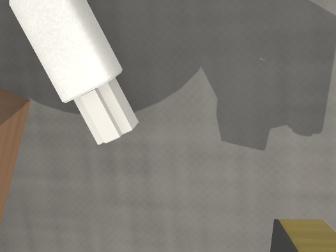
Query: Determine the vertical component, in the gripper camera image, of the plug at <72, 46>'s offset from the gripper's pointing line. Answer in millimeters. A rough figure will do.
Result: 36 millimetres up
Query: How much more forward travel do the fingers need to be level with the plug at <72, 46>? Answer in millimeters. A rough figure will do.
Result: Around 31 millimetres
Query: The plug at <72, 46> - right of the hand or not? True or false?
Result: False
